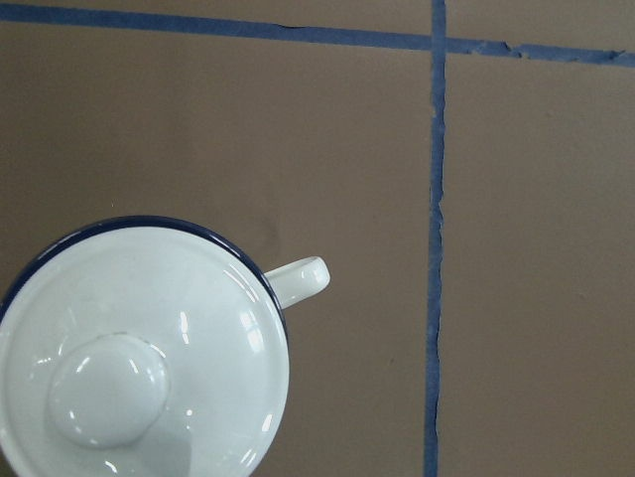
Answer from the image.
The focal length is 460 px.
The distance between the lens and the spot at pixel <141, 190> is 27 cm.
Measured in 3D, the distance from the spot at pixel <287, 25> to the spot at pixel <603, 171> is 23 cm.
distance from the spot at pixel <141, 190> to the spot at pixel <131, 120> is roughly 4 cm
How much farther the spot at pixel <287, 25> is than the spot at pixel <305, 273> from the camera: 6 cm.
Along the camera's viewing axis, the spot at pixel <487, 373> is 31 cm out.
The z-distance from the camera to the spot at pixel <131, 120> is 27 cm.
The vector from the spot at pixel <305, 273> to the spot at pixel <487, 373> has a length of 17 cm.
